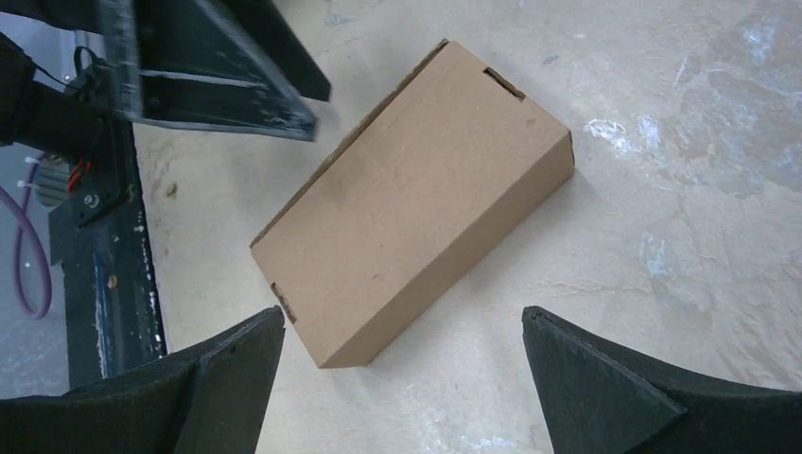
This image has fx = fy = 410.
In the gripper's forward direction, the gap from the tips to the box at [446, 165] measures 9.5 cm.
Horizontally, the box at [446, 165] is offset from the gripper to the right.
